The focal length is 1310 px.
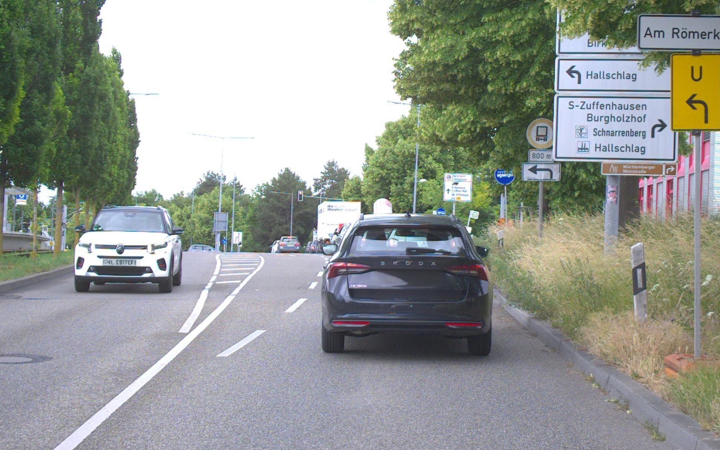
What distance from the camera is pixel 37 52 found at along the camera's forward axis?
25.8 meters

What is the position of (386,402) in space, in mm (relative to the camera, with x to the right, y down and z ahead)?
(212, 1395, 10335)

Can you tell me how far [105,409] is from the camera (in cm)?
982

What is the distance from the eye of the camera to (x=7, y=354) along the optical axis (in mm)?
13226

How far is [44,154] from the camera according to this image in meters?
30.9

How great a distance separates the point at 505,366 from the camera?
42.3 ft

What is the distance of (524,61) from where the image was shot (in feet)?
77.5

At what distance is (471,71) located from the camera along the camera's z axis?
2427 centimetres

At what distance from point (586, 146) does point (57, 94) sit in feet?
49.0

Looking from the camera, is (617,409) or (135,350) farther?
(135,350)

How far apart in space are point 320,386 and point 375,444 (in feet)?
9.24

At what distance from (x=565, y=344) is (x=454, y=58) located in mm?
10709

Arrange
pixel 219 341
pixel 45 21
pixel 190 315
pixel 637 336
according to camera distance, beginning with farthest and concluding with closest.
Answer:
1. pixel 45 21
2. pixel 190 315
3. pixel 219 341
4. pixel 637 336

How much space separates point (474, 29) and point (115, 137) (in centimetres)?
2466

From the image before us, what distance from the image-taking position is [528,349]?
48.0ft

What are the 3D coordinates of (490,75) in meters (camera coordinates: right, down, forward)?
(2.49, -2.83, 24.92)

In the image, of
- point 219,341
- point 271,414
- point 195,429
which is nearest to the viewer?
point 195,429

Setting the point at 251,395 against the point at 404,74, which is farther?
the point at 404,74

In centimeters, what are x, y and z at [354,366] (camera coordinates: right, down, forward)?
(-5, 135, 1255)

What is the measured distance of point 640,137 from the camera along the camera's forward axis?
69.8 ft

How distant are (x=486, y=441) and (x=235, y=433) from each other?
168 cm

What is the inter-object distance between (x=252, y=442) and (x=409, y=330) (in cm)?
390

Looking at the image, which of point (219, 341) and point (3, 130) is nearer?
point (219, 341)
